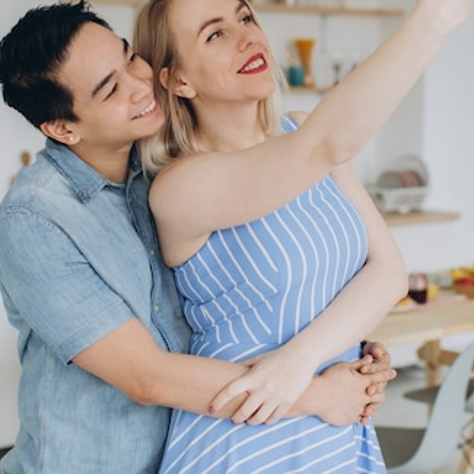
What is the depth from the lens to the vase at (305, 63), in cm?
596.5
